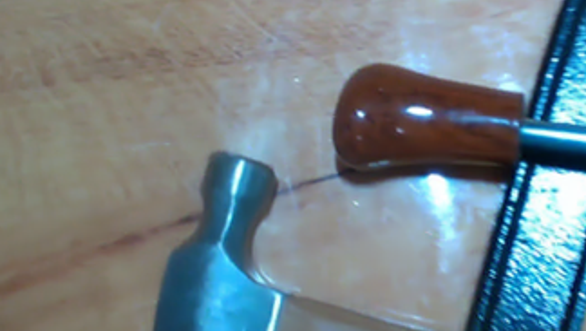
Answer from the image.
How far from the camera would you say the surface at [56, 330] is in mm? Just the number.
371
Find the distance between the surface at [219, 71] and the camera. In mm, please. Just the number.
376
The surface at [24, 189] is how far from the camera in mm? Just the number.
380
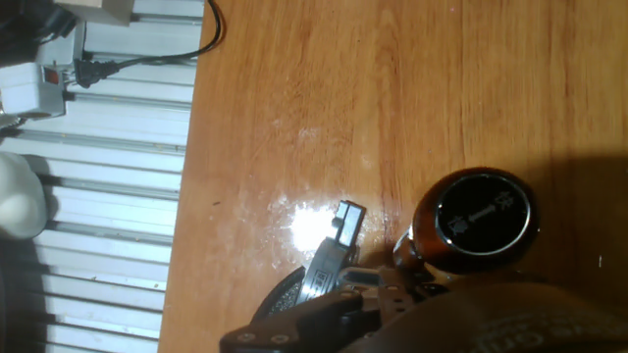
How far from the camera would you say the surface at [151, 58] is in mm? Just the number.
459
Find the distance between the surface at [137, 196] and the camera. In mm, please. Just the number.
447
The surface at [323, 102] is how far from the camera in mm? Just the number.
431
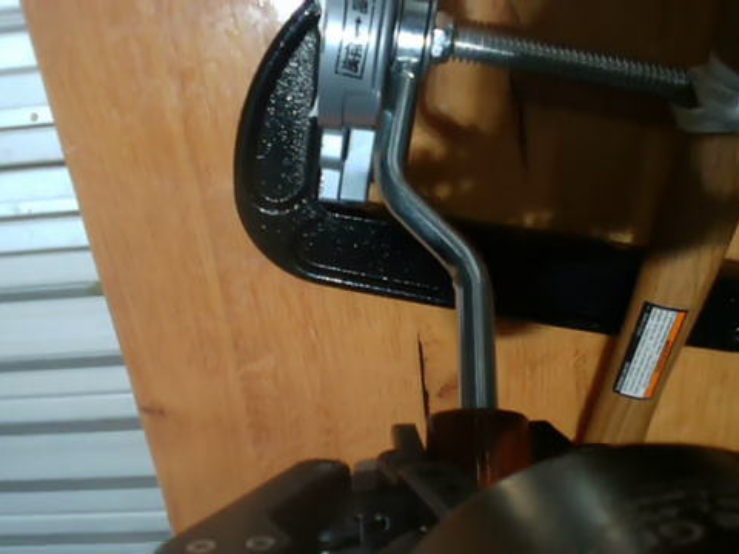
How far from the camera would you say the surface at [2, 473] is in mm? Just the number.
434
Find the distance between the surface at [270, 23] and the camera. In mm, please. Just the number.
312
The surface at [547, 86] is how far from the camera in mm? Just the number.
319
